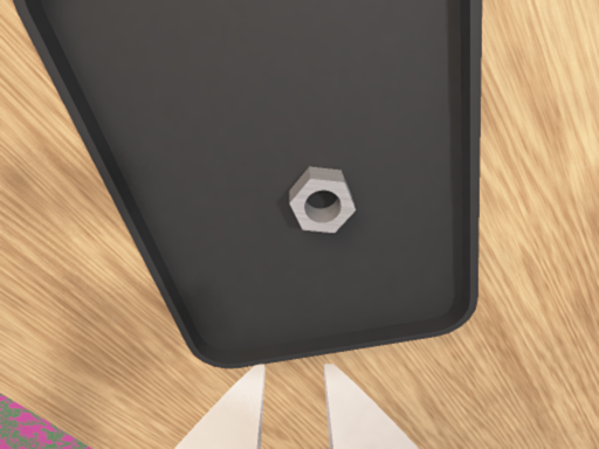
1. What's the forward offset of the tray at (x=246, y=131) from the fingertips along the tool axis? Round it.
13 cm
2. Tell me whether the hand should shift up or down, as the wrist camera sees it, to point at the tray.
Up
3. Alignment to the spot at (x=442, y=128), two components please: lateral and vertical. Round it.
Right: 8 cm, up: 3 cm
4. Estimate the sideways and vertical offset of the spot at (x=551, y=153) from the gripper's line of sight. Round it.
Right: 15 cm, up: 2 cm
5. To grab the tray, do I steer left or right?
Left
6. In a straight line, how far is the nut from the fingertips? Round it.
12 cm
